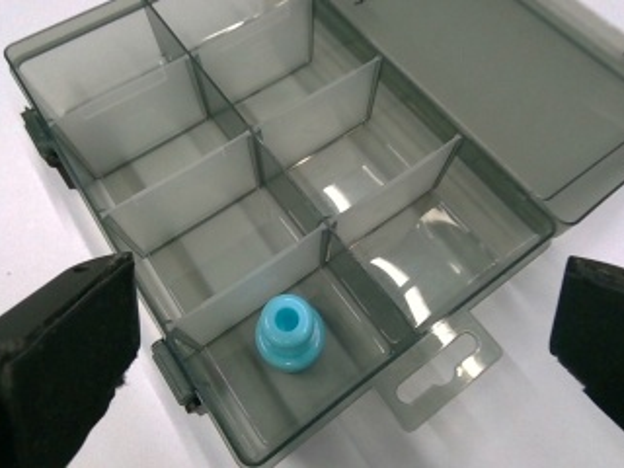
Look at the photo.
Could you estimate how far the spot at (20, 160) is from the camera, in cm? Answer in a sentence.

That's 20.4 cm.

Estimate how far the spot at (373, 215) lies from the spot at (330, 129) in the physical scene. (Unit: cm) Tell me briefly.

Straight line: 5.0 cm.

how far away is the spot at (330, 129) from the camera in this shot
(Unit: cm) Answer in a sentence.

That's 19.7 cm.

For this image, determine the depth of the spot at (34, 186). (Unit: cm) Tell me briefly.

19.9 cm or so.

The spot at (468, 211): less than 9 cm from camera?

no

Determine whether the spot at (221, 188) is located at a distance greater than 8 cm from the camera.

yes

